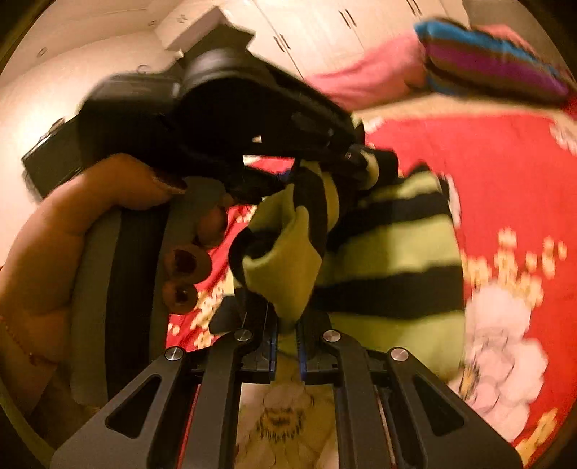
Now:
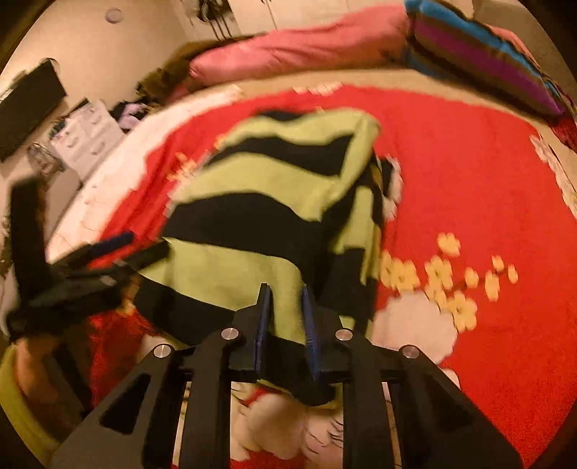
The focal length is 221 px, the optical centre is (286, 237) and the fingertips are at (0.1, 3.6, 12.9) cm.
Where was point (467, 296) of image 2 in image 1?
[530, 277]
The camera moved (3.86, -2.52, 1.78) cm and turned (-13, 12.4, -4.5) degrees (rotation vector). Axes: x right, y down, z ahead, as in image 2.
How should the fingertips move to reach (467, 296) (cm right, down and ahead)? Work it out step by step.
Match in image 1: (530, 277)
Lens distortion: too large to triangulate
Depth ≈ 12.5 cm
Right of the camera ≈ 14.1 cm
Down from the camera ≈ 4.6 cm
From the fingertips = (right, down, depth) − fingertips = (14.1, 4.6, 12.5) − (0.1, 3.6, 12.9) = (14.0, 1.0, -0.4) cm
Would closing now pinch that exact spot? no
